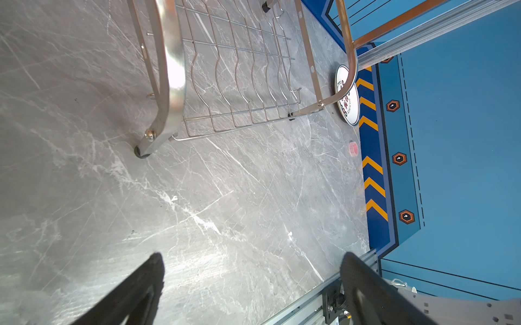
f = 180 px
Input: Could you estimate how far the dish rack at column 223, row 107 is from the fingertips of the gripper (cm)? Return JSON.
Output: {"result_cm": 24.7}
